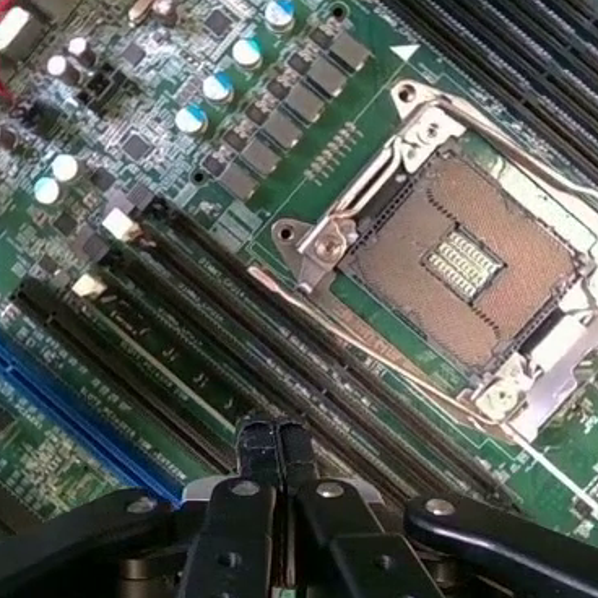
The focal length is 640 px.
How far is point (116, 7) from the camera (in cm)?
20.0
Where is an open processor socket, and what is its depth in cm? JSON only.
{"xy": [472, 259], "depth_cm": 19.6}
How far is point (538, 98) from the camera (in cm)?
19.2
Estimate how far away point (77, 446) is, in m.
0.21
